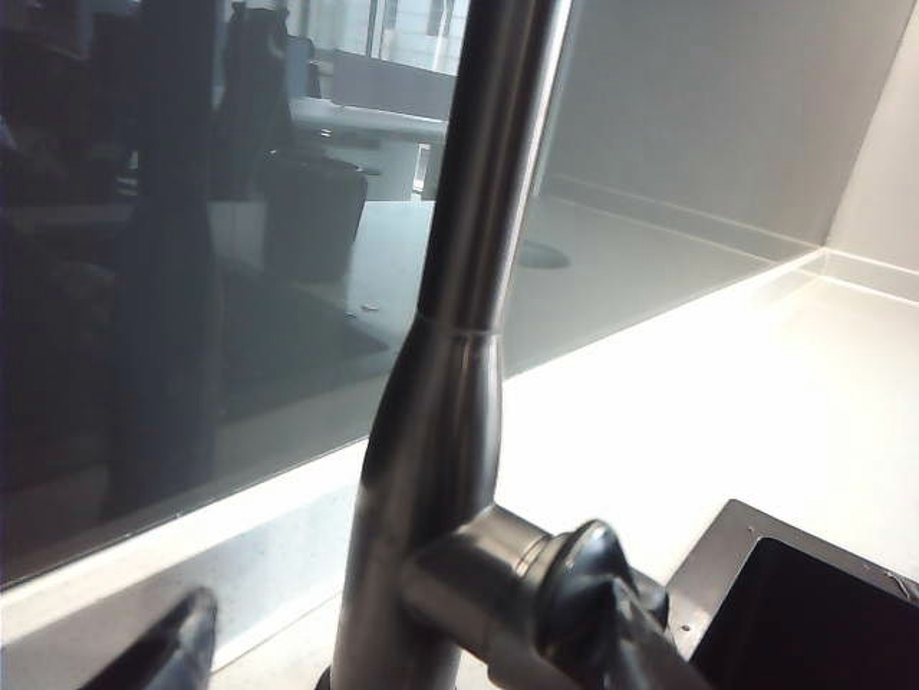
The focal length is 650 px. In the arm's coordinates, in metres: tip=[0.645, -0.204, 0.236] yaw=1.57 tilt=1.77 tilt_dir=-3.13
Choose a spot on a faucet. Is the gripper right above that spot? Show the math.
Faucet: pixel (451, 574)
Where the gripper would land: below the picture
Offset right in the picture ≈ 0.009 m
Offset up in the picture ≈ 0.070 m
Picture right, in the arm's axes = (cos(yaw), sin(yaw)) = (cos(1.57), sin(1.57)) = (0.001, 1.000)
Picture up, in the arm's axes = (-sin(yaw), cos(yaw)) = (-1.000, 0.001)
Move = offset right × picture right + offset up × picture up = 0.009 × (0.001, 1.000) + 0.070 × (-1.000, 0.001) = (-0.070, 0.009) m
Goal = tip + move = (0.645, -0.204) + (-0.070, 0.009) = (0.575, -0.195) m
Length of the move = √((-0.070)² + 0.009²) = 0.071 m
Lined up (within 0.02 m)? 0.071 ≥ 0.02, so no
